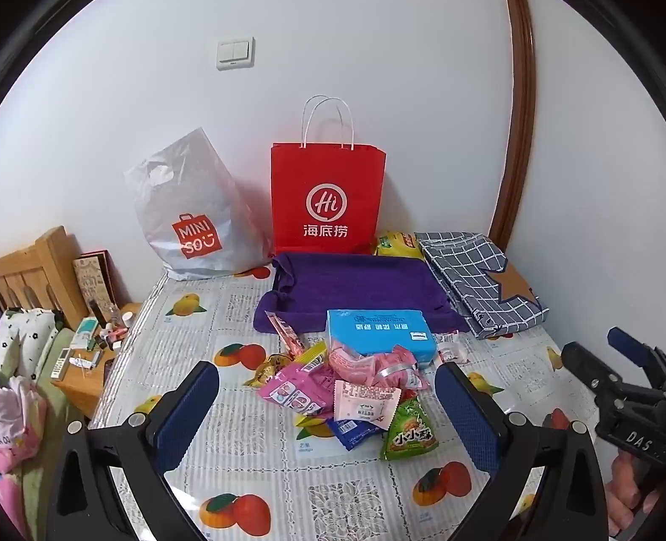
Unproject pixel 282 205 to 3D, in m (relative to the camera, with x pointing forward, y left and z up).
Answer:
(0.522, 0.103, 0.135)

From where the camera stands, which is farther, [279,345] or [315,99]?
[315,99]

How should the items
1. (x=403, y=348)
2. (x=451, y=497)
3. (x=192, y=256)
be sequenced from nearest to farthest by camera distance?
(x=451, y=497) < (x=403, y=348) < (x=192, y=256)

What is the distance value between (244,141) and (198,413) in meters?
0.605

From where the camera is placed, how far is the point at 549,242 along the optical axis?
546 mm

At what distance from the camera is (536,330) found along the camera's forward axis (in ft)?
1.498

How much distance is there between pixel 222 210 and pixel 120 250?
0.475 m

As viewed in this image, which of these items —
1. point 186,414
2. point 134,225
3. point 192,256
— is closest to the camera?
point 186,414

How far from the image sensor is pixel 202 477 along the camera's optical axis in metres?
0.199

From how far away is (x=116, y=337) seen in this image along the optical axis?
0.531m

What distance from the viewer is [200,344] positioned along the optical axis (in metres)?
0.377

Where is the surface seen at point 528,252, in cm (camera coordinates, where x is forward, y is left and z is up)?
(63.2, -59.9, 6.8)

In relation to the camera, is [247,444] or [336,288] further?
[336,288]

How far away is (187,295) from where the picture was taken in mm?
474

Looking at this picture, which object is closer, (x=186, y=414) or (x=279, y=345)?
(x=186, y=414)

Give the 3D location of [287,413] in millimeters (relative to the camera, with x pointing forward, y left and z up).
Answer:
(294, 58, -183)

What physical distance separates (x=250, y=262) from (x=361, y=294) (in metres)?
0.254

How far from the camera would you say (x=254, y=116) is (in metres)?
0.510

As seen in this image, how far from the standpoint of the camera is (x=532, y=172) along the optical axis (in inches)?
22.58

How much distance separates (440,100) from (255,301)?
675 millimetres

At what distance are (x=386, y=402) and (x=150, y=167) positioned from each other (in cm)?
52.2

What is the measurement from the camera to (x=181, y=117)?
468mm

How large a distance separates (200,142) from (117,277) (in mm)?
602
